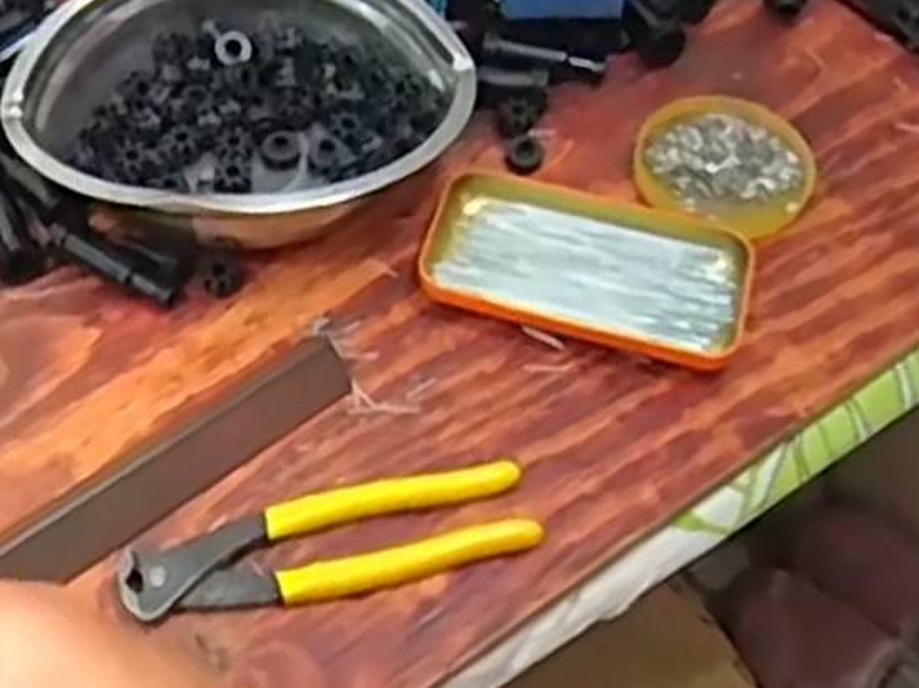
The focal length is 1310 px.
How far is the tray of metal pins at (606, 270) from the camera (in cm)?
60.1
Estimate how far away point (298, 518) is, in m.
0.516
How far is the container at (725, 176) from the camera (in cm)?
64.6
